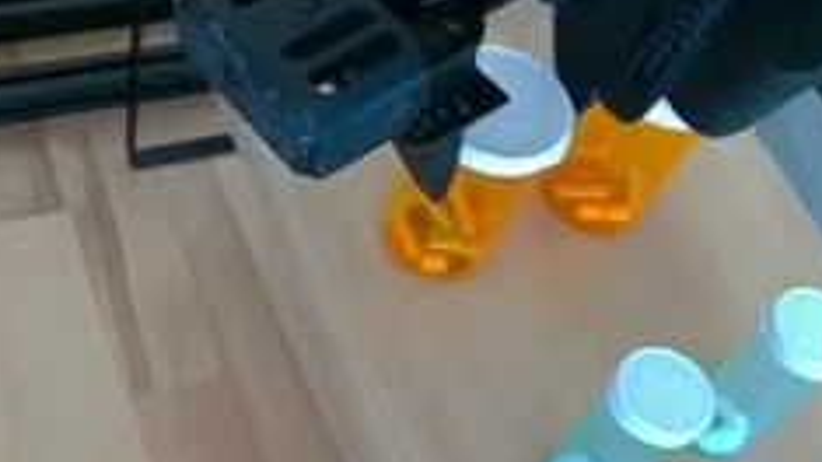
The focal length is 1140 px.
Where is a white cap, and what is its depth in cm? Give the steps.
Position in the image: (659, 386)
Endpoints: (625, 362), (697, 433)
Apparent span = sqrt((697 - 625)**2 + (433 - 362)**2) = 101 px
True span ~ 2.6 cm
Distance = focal length * true span / apparent span = 1140 * 2.6 / 101 = 29.3 cm
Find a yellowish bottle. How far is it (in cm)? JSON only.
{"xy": [442, 236], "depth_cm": 37.3}
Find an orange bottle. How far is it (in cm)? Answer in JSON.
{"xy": [596, 187], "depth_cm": 39.9}
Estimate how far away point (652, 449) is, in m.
0.304
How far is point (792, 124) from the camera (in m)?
1.881
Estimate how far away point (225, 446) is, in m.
0.501
